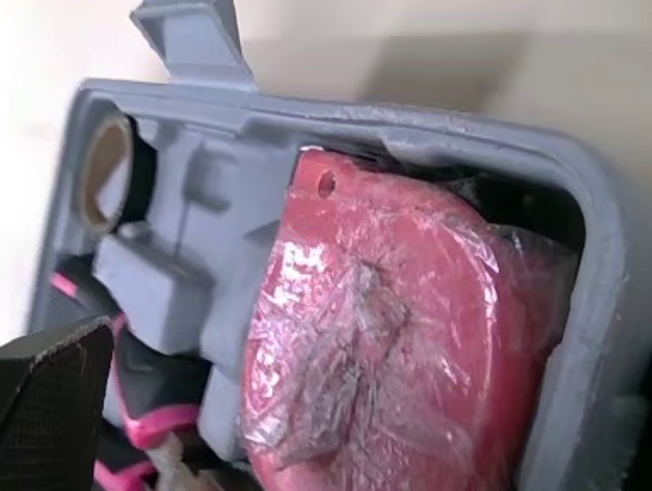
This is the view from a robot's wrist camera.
- I'm trying to tell which is farther from the camera, the tape measure near column 392, row 367 or point column 288, row 219.
- Point column 288, row 219.
- I'm checking: point column 366, row 447 further than 6cm from the camera? Yes or no?
- Yes.
- What's the z-distance of point column 593, row 205 from the camera?
- 7cm.
- What's the z-distance of point column 375, row 266 from the camera?
- 10cm.
- Please tell me the depth of point column 474, row 411 as seen from the camera.
- 8cm.
- What's the distance from my viewpoint to point column 400, row 379?
- 9cm.
